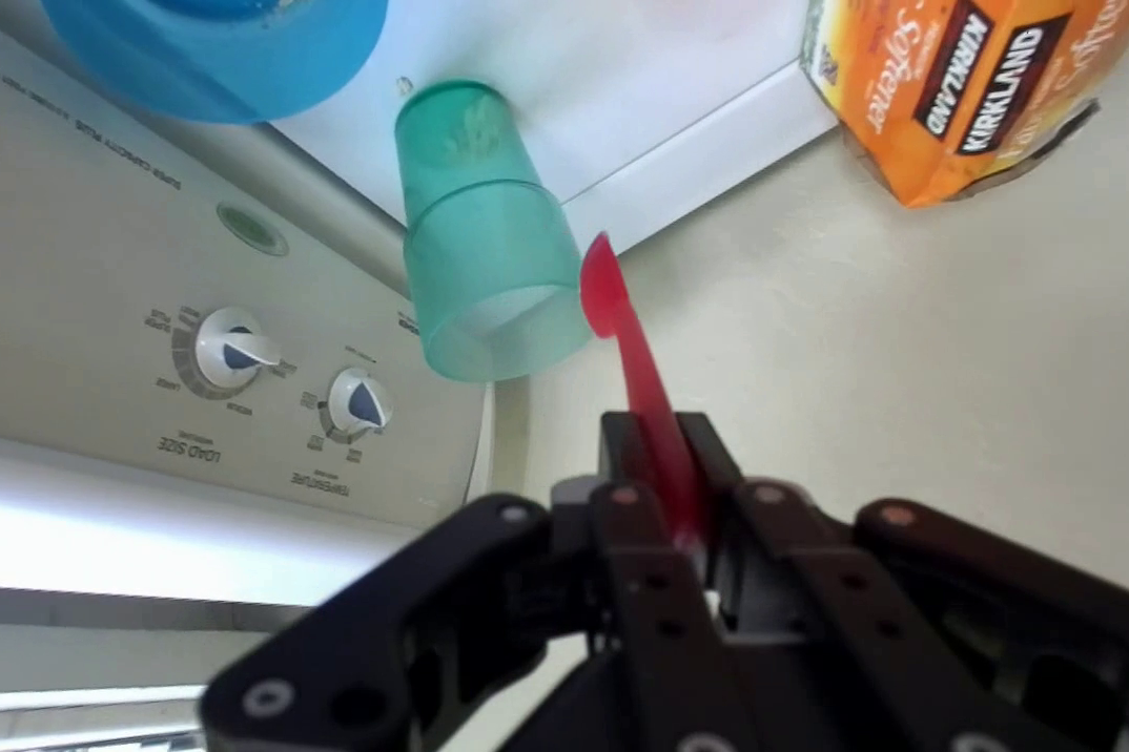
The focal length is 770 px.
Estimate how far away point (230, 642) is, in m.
0.643
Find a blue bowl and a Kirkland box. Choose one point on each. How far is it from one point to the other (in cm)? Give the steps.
Blue bowl: pixel (230, 78), depth: about 33.4 cm
Kirkland box: pixel (945, 90), depth: about 35.5 cm
Gap across the image: about 32.1 cm
Depth gap = 35.5 - 33.4 = 2.1 cm
Total distance = sqrt(gap across the image^2 + depth gap^2) = sqrt(32.1^2 + 2.1^2) = 32.2 cm
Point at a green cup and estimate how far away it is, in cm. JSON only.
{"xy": [494, 247], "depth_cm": 34.3}
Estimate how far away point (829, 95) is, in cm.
45.4
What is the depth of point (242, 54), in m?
0.339
